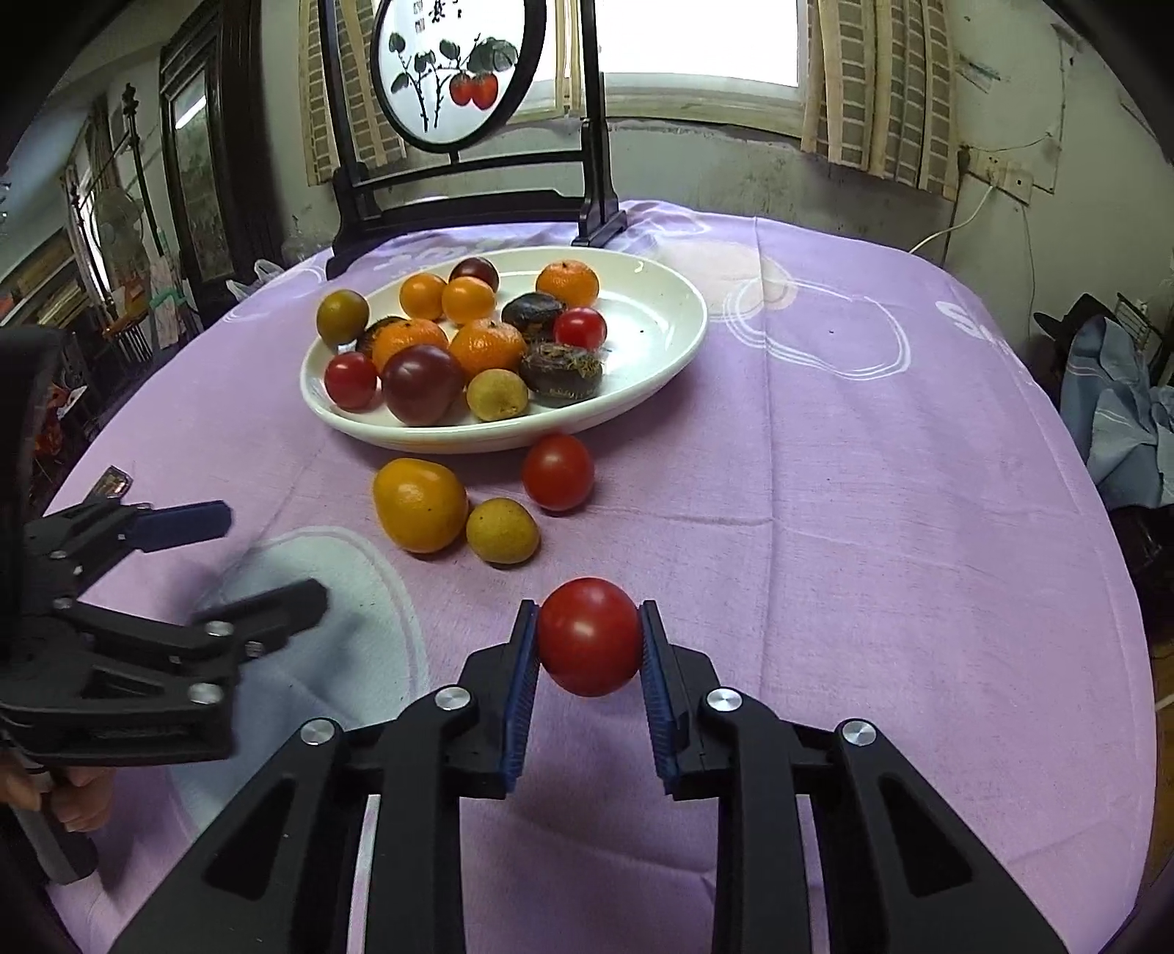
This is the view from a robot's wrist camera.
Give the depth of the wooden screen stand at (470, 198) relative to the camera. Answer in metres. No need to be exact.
0.43m from the camera.
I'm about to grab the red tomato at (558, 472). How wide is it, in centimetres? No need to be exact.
It's about 3cm across.
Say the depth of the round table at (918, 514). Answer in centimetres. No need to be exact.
The camera is 17cm from the round table at (918, 514).
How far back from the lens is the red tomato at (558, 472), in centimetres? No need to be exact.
Estimated at 18cm.
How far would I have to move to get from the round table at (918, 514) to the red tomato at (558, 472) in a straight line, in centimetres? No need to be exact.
It comes to 17cm.
